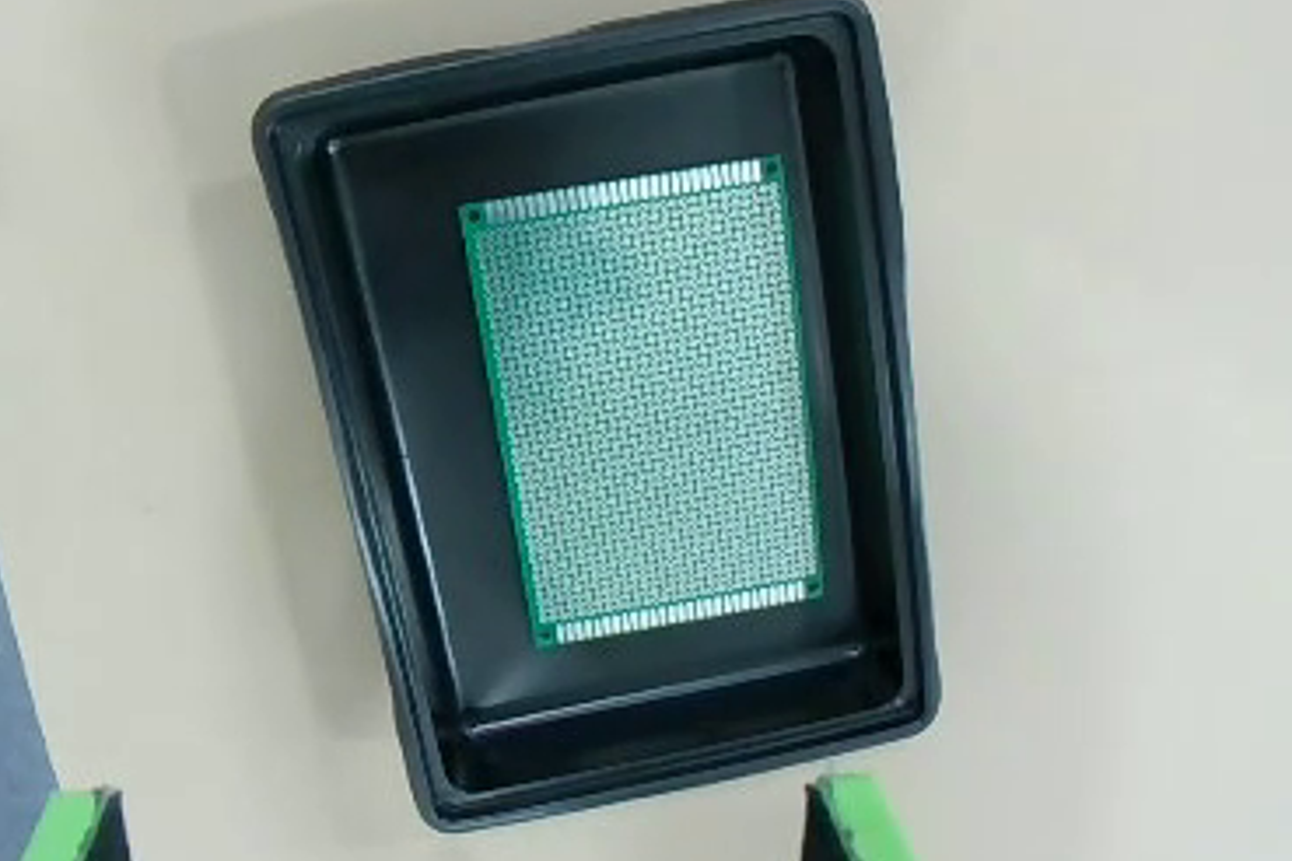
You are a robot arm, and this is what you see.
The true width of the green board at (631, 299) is eight centimetres.
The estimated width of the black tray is thirteen centimetres.
